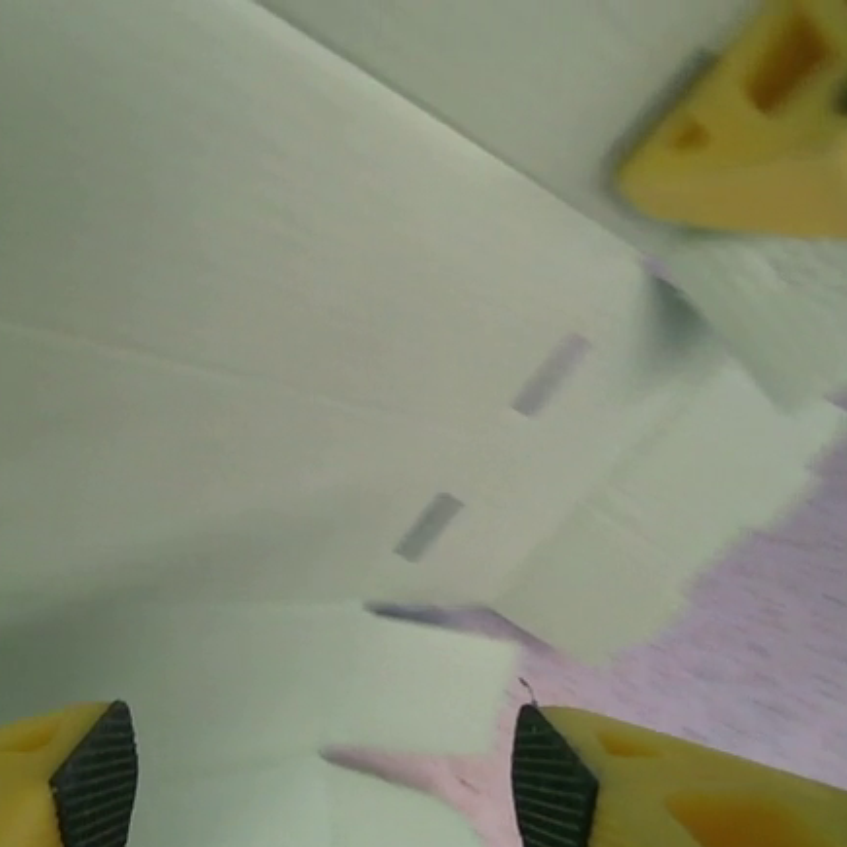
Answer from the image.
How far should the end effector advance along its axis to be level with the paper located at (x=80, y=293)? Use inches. 1.2
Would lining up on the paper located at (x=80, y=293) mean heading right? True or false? False
